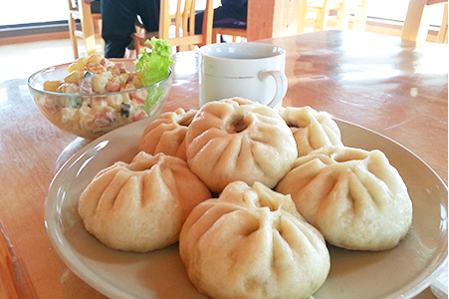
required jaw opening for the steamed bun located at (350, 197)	8.7 cm
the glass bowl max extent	11.3 cm
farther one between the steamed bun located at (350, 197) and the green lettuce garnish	The green lettuce garnish
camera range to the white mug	49.9 cm
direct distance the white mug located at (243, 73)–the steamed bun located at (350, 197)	16.6 cm
